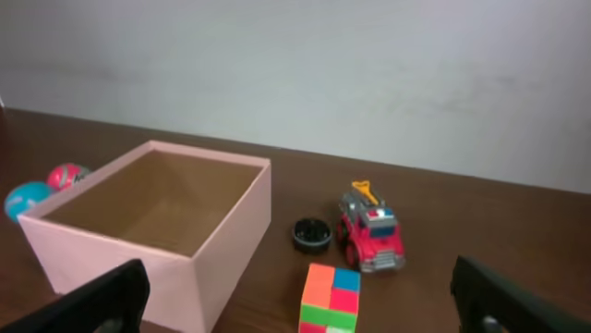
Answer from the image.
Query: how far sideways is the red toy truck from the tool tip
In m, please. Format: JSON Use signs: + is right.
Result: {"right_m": 0.085}
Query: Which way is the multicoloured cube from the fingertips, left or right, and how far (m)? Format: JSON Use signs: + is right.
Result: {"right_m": 0.031}
